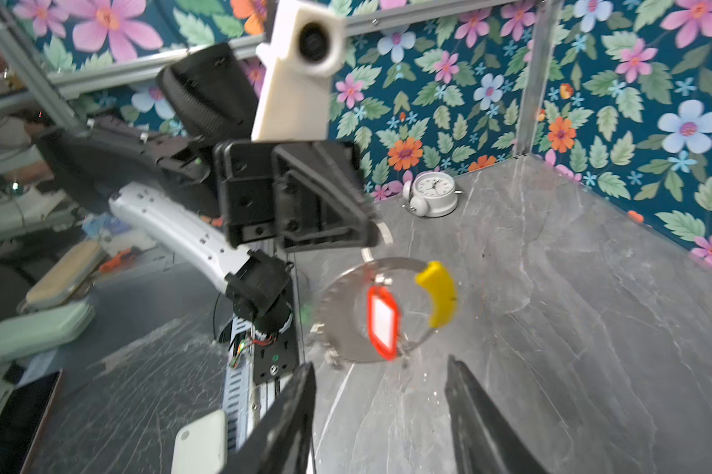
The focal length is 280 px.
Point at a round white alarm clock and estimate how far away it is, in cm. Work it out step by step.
Position in the image: (431, 196)
Edges: (406, 199), (455, 189)
Apparent span = √((455 − 406)² + (199 − 189)²) = 50 px
Real span ≈ 11.8 cm
Distance = focal length × real span ÷ apparent span = 280 × 11.8 ÷ 50 = 66.1 cm
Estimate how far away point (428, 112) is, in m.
0.753
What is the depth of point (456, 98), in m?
0.755
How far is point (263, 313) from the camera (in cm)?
43.9
